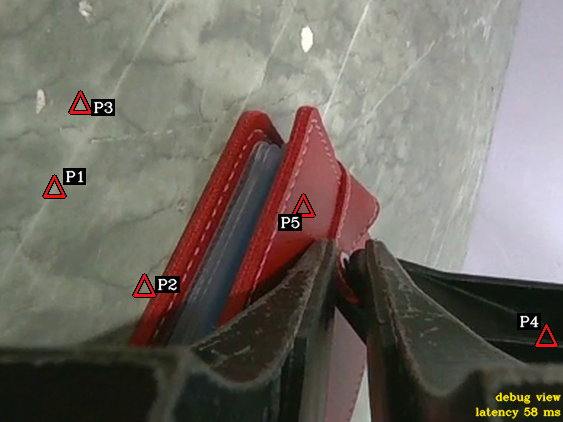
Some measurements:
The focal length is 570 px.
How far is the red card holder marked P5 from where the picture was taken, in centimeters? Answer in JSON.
{"result_cm": 13.5}
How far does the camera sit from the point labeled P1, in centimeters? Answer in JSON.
{"result_cm": 9.0}
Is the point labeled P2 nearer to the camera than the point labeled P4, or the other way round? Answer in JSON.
{"result": "point labeled P2"}
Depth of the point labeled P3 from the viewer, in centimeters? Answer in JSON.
{"result_cm": 9.0}
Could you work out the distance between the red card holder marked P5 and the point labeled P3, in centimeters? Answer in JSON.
{"result_cm": 6.0}
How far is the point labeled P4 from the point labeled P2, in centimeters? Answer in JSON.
{"result_cm": 11.6}
